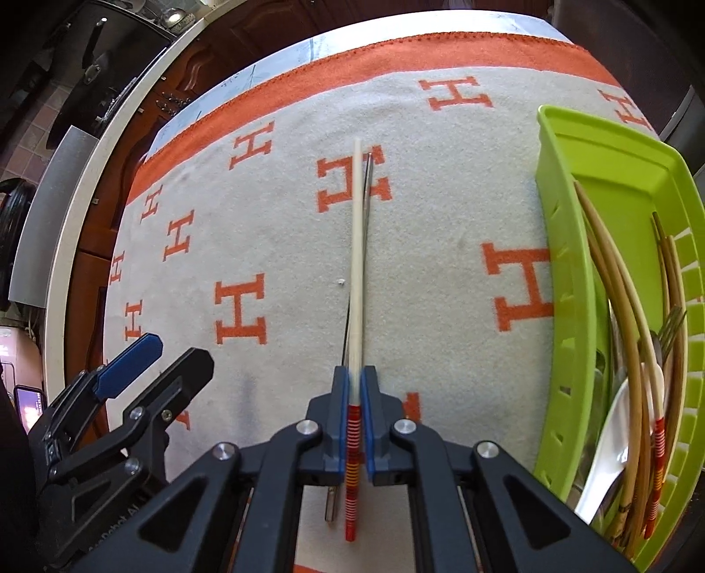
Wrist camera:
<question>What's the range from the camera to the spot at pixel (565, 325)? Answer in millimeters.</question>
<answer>89 millimeters.</answer>
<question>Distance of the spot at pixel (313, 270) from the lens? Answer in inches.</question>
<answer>6.0 inches.</answer>
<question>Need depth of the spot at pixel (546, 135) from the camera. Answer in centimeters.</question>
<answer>8.0 centimeters.</answer>
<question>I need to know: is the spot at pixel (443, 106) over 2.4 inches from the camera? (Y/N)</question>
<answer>Y.</answer>
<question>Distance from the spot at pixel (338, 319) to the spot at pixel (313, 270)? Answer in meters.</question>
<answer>0.032 meters.</answer>
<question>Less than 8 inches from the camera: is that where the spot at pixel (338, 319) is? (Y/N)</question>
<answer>Y.</answer>
